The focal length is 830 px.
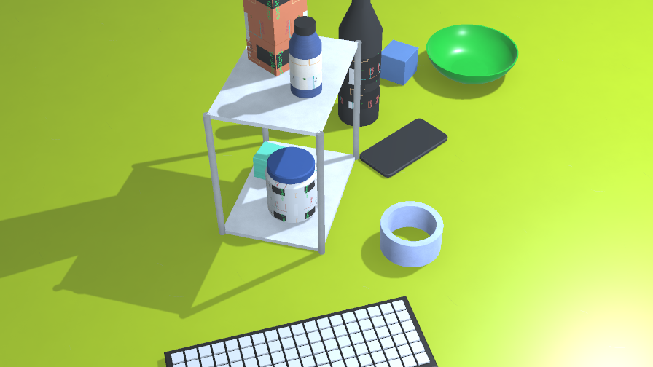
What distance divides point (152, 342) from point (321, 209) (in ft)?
1.014

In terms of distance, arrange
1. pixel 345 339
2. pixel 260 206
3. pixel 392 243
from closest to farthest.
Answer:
1. pixel 345 339
2. pixel 392 243
3. pixel 260 206

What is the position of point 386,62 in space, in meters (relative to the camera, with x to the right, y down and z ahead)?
(0.116, -0.233, 1.611)

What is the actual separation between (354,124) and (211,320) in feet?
1.375

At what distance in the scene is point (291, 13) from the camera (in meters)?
1.191

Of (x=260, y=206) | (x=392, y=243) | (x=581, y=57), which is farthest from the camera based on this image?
(x=581, y=57)

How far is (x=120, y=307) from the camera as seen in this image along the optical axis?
123.3 centimetres

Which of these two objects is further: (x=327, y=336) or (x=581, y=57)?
(x=581, y=57)

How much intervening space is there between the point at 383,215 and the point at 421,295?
13.9cm

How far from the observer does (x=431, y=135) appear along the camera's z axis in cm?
150.2

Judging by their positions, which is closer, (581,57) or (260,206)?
(260,206)

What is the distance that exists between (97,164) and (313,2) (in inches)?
25.64

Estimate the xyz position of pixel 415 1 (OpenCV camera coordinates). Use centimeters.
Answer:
(19.8, -40.6, 185.0)

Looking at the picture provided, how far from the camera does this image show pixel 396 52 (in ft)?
5.279

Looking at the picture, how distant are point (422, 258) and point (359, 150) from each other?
28.7 centimetres

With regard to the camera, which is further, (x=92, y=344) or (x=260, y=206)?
(x=260, y=206)

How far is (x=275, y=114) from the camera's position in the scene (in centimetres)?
117.3

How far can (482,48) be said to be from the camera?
1689 mm

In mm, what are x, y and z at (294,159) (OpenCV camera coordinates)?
(-50, -38, 1307)

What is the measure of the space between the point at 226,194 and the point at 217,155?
103 millimetres

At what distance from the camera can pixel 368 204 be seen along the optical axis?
4.546 ft

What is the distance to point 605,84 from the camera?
162.3 centimetres

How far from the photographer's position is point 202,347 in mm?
1159
